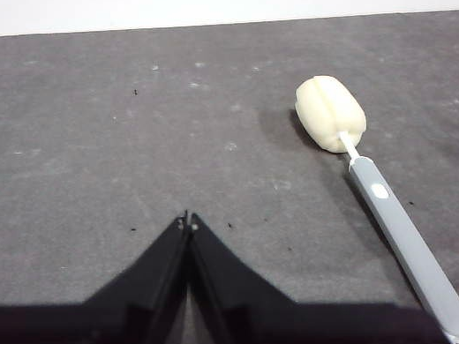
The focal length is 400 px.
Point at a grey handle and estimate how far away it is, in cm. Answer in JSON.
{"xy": [432, 287], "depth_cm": 23.6}
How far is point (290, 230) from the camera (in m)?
0.295
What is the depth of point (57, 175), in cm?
36.2
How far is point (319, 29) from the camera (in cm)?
69.9
